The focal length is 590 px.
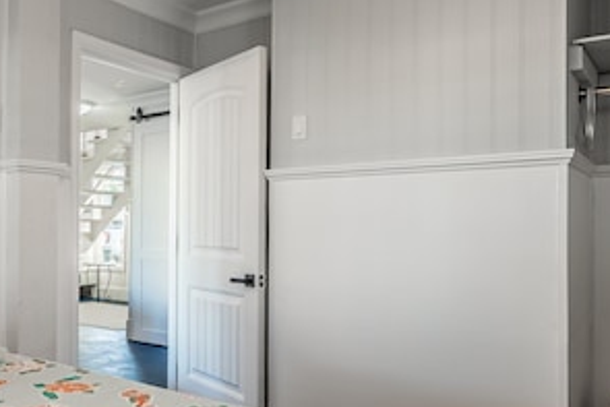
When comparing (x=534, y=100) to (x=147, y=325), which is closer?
(x=534, y=100)

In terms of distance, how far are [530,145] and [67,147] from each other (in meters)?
2.02

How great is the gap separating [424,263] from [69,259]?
1639 mm

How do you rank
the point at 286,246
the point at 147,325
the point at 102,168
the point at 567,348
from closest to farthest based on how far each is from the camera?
the point at 567,348, the point at 286,246, the point at 147,325, the point at 102,168

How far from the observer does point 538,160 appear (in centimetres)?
233

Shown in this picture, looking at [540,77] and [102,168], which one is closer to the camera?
[540,77]

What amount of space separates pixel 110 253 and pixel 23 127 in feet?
20.2

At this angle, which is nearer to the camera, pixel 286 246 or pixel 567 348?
pixel 567 348

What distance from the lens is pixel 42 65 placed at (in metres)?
2.57

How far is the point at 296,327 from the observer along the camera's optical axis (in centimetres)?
283

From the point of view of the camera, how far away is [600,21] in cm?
282

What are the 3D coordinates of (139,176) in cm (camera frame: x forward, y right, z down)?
(562, -165, -26)

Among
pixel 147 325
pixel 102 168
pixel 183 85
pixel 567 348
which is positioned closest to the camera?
pixel 567 348

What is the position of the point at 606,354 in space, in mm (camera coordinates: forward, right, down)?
(2791, 1281, 665)

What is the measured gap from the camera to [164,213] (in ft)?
18.1

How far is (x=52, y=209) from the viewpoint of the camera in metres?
2.58

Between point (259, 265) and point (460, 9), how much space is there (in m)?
1.41

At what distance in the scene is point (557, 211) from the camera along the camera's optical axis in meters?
2.30

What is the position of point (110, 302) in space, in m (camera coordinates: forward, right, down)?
(7.99, -2.79, 1.42)

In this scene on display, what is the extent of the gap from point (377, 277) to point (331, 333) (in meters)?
0.35

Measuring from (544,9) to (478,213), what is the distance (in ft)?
2.59

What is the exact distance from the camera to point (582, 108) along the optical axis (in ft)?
8.66

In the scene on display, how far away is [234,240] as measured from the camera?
3.01m
